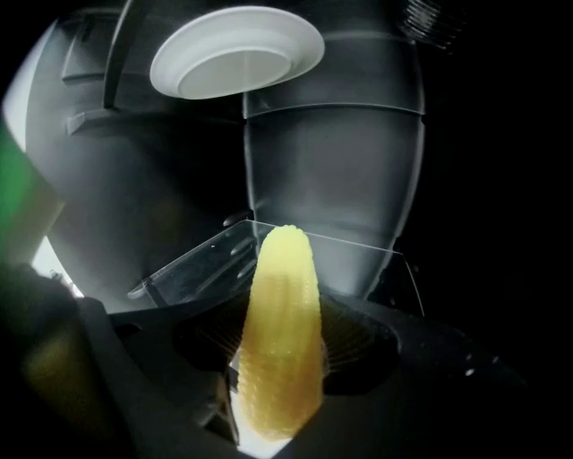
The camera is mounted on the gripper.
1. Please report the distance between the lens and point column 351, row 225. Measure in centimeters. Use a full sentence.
The estimated depth of point column 351, row 225 from the camera is 20.9 cm.
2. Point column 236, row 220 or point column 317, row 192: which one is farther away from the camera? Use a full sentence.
As for point column 236, row 220 and point column 317, row 192, the farther away is point column 236, row 220.
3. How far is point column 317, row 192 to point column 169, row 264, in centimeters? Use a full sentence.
Measured point to point, point column 317, row 192 and point column 169, row 264 are 25.7 cm apart.
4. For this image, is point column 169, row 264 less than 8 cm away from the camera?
No.
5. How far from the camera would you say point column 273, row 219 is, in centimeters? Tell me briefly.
Point column 273, row 219 sits 27.5 cm from the camera.
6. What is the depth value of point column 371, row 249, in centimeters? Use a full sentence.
Measured from the camera, point column 371, row 249 is 20.3 cm away.
